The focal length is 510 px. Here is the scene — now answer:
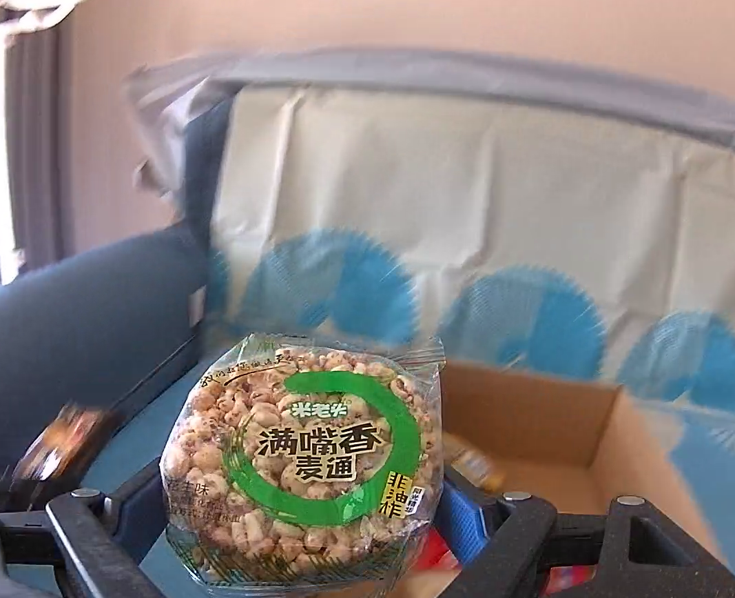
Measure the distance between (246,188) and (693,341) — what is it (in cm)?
74.9

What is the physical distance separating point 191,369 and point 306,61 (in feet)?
1.707

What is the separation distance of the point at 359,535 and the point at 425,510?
17 millimetres

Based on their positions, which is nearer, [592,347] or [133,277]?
[133,277]

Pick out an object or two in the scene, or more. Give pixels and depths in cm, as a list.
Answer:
- snack package (305, 462): 11.3 cm

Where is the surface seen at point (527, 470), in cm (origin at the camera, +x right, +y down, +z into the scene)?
(17.6, 17.9, 51.5)

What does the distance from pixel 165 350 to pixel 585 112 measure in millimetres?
715

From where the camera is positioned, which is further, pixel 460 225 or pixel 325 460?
pixel 460 225

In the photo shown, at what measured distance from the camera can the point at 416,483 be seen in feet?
0.375

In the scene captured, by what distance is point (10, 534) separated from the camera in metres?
0.069

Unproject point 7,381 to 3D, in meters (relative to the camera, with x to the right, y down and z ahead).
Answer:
(-0.311, 0.066, 0.366)

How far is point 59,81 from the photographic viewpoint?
36.66 inches

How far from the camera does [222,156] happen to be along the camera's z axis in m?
0.774

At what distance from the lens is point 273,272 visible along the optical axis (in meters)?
0.768

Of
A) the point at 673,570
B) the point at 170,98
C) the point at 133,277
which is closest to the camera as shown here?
the point at 673,570

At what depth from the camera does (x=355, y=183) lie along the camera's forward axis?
75.9 centimetres

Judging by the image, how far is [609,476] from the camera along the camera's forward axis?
472 mm

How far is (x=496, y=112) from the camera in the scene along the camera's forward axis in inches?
28.74
